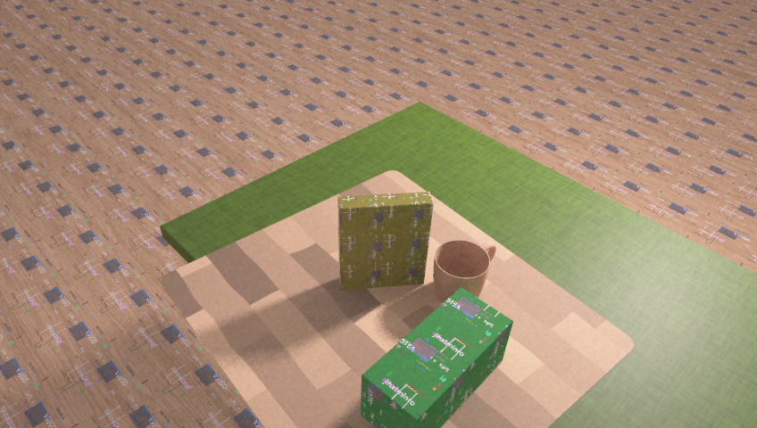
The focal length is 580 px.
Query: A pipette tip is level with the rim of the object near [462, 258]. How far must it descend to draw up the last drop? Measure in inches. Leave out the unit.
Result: 2.4
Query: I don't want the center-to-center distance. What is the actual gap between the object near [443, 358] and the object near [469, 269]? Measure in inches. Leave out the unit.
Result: 1.1
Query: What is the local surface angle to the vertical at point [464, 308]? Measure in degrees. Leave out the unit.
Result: 90
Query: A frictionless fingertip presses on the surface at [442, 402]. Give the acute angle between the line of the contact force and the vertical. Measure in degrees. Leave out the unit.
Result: 90
